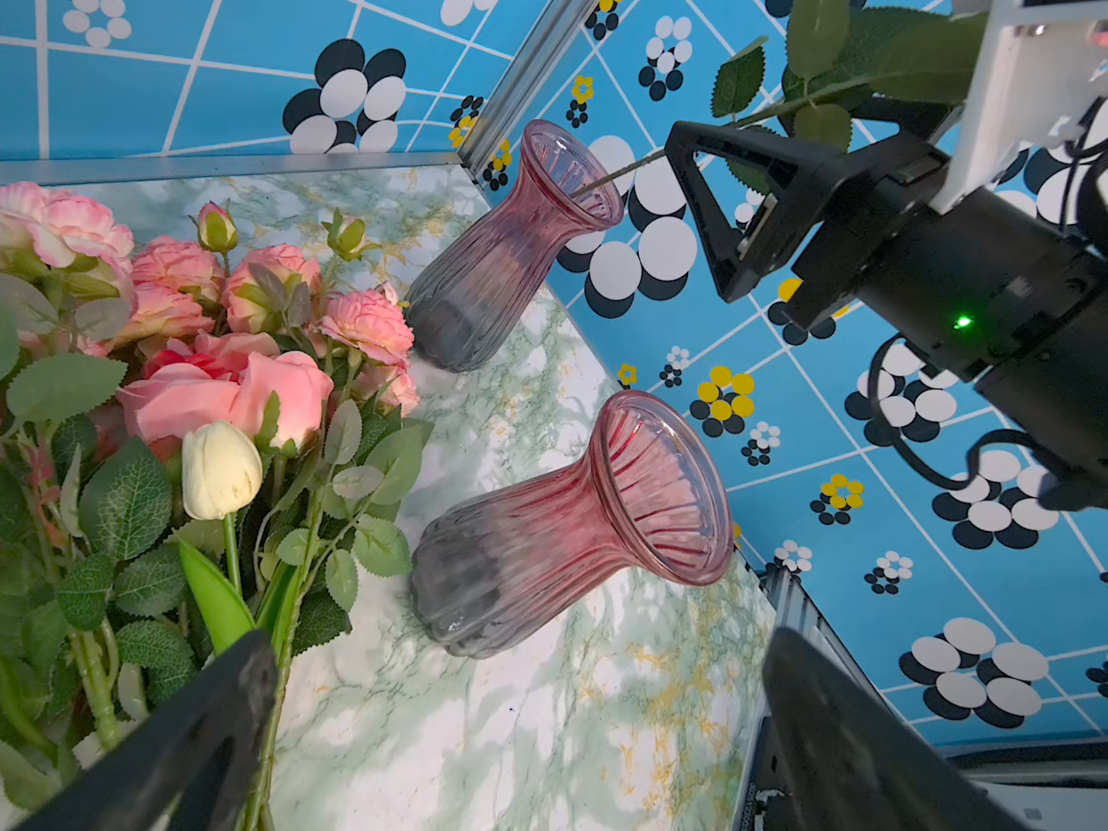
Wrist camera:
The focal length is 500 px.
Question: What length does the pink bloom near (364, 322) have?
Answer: around 6 cm

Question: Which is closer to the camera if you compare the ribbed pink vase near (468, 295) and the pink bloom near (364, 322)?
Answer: the pink bloom

